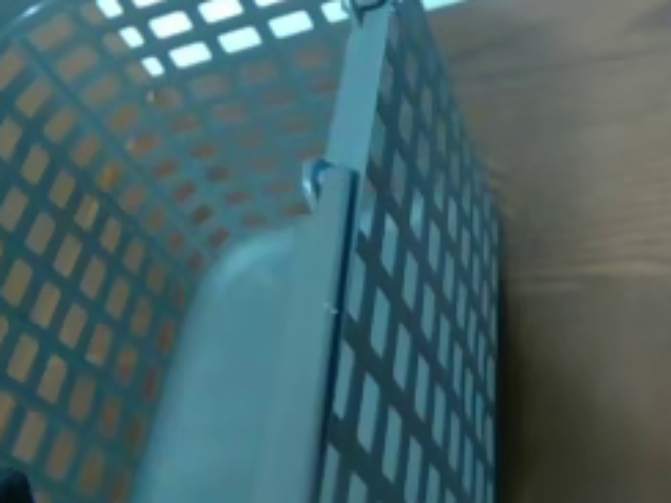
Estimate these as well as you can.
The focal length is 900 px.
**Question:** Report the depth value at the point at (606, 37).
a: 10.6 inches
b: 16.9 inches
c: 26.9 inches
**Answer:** c

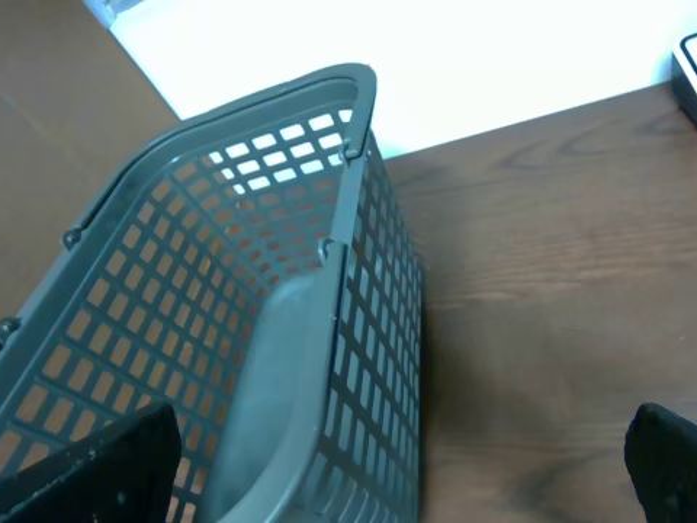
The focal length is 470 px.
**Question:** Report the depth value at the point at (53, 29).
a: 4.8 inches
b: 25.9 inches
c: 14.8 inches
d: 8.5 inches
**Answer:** b

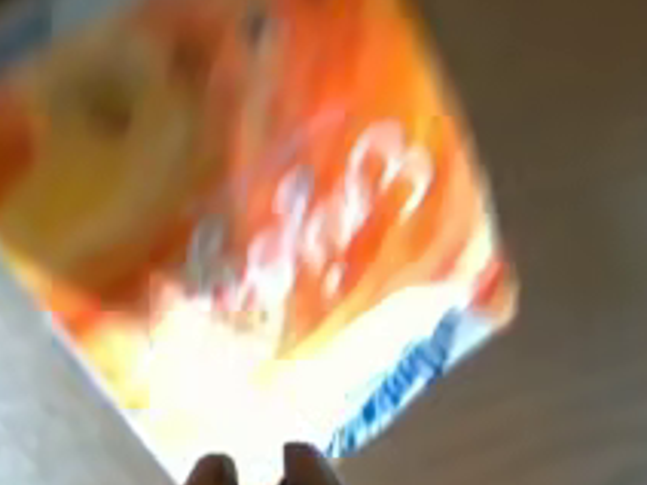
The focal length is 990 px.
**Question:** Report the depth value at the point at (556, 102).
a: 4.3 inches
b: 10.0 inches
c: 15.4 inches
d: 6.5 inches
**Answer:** d

